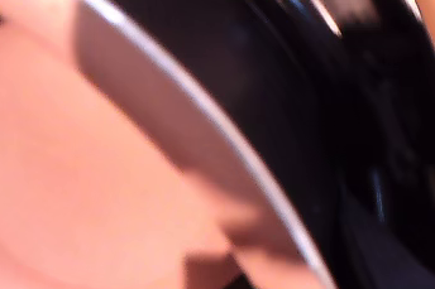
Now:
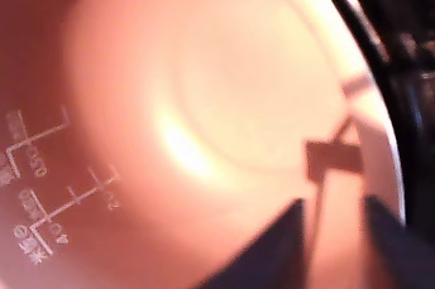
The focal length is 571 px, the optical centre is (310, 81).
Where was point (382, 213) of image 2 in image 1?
on the gripper
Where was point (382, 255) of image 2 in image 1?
on the gripper
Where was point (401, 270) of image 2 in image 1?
on the gripper
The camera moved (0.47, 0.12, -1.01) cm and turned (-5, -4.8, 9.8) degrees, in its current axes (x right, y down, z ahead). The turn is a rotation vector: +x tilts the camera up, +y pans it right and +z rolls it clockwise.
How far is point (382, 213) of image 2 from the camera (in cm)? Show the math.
Match in image 1: it moves with the camera, so can't triangulate
Estimated depth ≈ 11.8 cm
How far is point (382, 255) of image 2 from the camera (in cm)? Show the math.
Match in image 1: it moves with the camera, so can't triangulate
Estimated depth ≈ 10.2 cm
